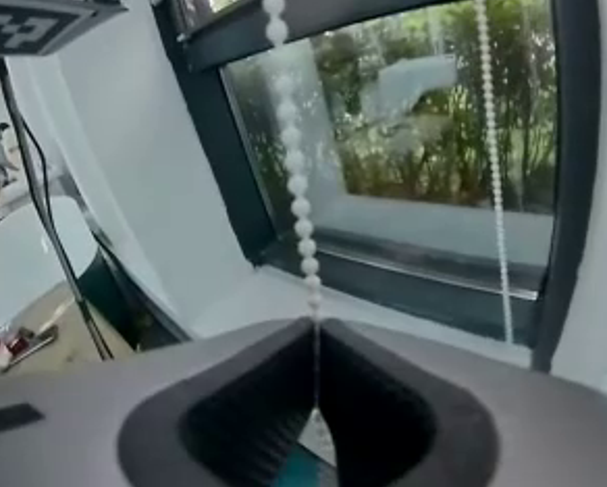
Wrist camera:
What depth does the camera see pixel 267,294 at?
Looks like 85.5 centimetres.
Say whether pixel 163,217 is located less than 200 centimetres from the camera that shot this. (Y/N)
Y.
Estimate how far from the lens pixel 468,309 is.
59.1 centimetres from the camera.
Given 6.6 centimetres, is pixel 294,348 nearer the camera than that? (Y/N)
N.
